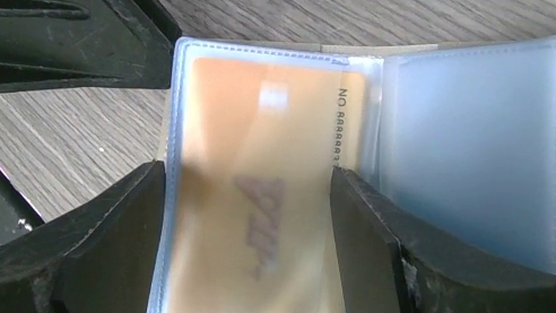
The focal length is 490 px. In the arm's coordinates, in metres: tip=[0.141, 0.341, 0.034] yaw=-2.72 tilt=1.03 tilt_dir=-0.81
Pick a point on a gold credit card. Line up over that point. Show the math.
Gold credit card: pixel (272, 115)
Where the gripper would land: (244, 177)
Error right in the picture ~ 0.008 m
Error up in the picture ~ 0.020 m
Picture right, in the arm's axes = (cos(yaw), sin(yaw)) = (cos(-2.72), sin(-2.72)) = (-0.912, -0.409)
Picture up, in the arm's axes = (-sin(yaw), cos(yaw)) = (0.409, -0.912)
Move = error right * picture right + error up * picture up = 0.008 * (-0.912, -0.409) + 0.020 * (0.409, -0.912) = (0.001, -0.022) m
Target = tip + move = (0.141, 0.341) + (0.001, -0.022) = (0.142, 0.319) m
Distance to move = sqrt(0.001**2 + (-0.022)**2) = 0.022 m
Already lined up (within 0.02 m)? 0.022 >= 0.02, so no
